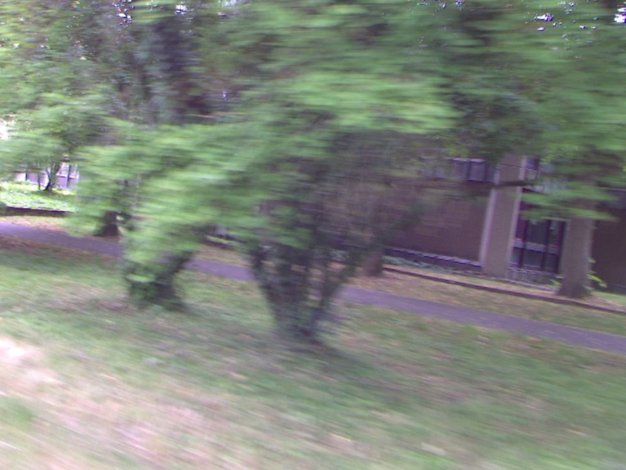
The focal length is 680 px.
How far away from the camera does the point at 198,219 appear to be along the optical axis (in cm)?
391

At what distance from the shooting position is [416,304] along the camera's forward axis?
1327 centimetres

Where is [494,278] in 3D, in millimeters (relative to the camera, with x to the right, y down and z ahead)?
(5449, 1250, 21154)

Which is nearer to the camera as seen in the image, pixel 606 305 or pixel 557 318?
pixel 557 318

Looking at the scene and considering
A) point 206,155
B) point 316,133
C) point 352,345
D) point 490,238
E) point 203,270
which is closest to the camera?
point 206,155

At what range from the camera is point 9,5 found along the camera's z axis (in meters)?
5.84

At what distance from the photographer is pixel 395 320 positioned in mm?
10887

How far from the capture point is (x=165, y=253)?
433 centimetres

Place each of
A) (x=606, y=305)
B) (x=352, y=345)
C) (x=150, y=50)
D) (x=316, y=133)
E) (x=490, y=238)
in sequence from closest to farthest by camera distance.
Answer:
(x=316, y=133) → (x=150, y=50) → (x=352, y=345) → (x=606, y=305) → (x=490, y=238)

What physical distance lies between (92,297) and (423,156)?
20.2ft

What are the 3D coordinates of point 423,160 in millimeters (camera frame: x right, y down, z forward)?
(694, -456, 4362)

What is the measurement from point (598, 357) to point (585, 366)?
64cm

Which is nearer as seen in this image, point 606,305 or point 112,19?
point 112,19

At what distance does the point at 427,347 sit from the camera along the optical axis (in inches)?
369

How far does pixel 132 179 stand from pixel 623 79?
3420 millimetres

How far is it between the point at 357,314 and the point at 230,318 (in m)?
2.45

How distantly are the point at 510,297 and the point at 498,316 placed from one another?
3692 millimetres

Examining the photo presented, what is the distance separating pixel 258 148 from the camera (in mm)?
4268

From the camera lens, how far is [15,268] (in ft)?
36.4

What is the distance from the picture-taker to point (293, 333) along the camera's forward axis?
7.50 meters

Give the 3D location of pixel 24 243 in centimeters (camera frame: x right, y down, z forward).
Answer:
(-664, 19, 1495)

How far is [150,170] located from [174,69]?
2.16 metres

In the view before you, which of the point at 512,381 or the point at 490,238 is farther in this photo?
the point at 490,238
